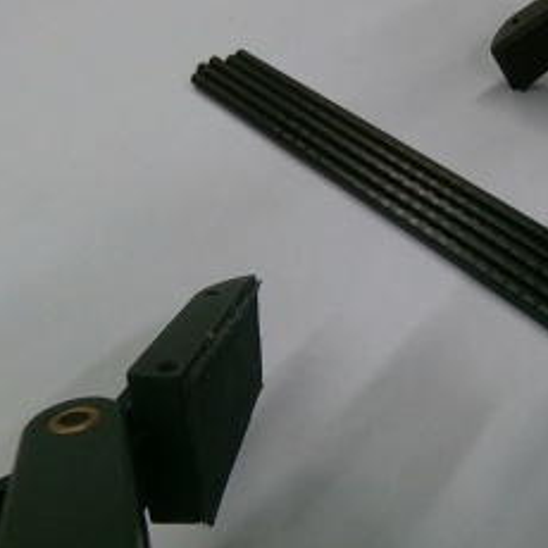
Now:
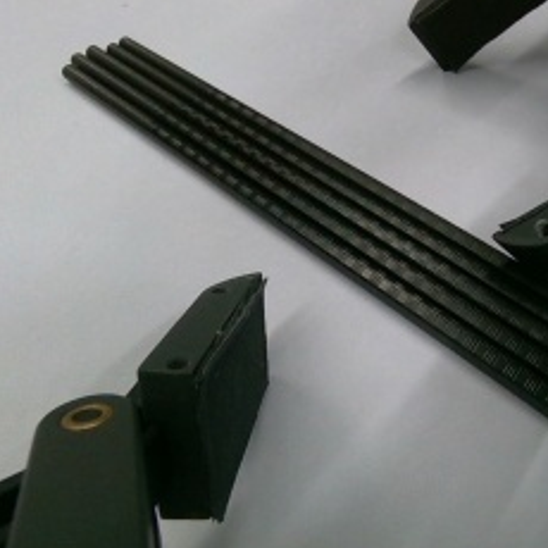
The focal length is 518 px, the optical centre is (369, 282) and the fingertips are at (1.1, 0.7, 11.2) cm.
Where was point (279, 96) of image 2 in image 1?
[376, 106]
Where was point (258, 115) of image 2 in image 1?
[365, 123]
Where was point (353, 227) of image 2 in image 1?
[455, 221]
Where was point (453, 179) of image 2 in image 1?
[530, 185]
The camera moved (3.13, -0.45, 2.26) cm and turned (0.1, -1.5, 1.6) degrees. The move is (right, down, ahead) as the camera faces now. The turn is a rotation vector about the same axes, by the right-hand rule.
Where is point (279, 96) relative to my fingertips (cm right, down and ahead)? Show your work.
In image 1: (376, 106)
Lens distortion: small
Without the rotation = (376, 106) rotated by (-0.1, 1.5, -1.6) degrees = (385, 107)
Shift in x = 385 - 279 = 106 px
Pixels from centre = 385 - 369 = 16 px
Depth = (focal length * move right - pixels from centre * move ahead) / shift = (518 * 3.13 - 16 * 2.26) / 106 = (1621.34 - 36.16) / 106 = 1585.18 / 106 = 15.0 cm
Right of the camera = (x - centre x) * depth / focal length = (279 - 369) * 15.0 / 518 = -2.6 cm
Down from the camera = (y - centre y) * depth / focal length = (96 - 282) * 15.0 / 518 = -5.4 cm
From the fingertips = (right, down, depth) - fingertips = (-2.6, -5.4, 15.0) - (1.1, 0.7, 11.2) = (-3.7, -6.1, 3.8) cm
If I closed now, would that point be between the fingertips? no
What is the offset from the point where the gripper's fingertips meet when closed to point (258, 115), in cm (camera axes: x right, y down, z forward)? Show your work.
In image 1: (365, 123)
Lens distortion: small
Without the rotation = (365, 123) rotated by (-0.1, 1.5, -1.6) degrees = (374, 124)
Shift in x = 374 - 258 = 116 px
Pixels from centre = 374 - 369 = 5 px
Depth = (focal length * move right - pixels from centre * move ahead) / shift = (518 * 3.13 - 5 * 2.26) / 116 = (1621.34 - 11.3) / 116 = 1610.04 / 116 = 13.9 cm
Right of the camera = (x - centre x) * depth / focal length = (258 - 369) * 13.9 / 518 = -3.0 cm
Down from the camera = (y - centre y) * depth / focal length = (115 - 282) * 13.9 / 518 = -4.5 cm
From the fingertips = (right, down, depth) - fingertips = (-3.0, -4.5, 13.9) - (1.1, 0.7, 11.2) = (-4.1, -5.2, 2.7) cm
If I closed now, would that point be between the fingertips? no
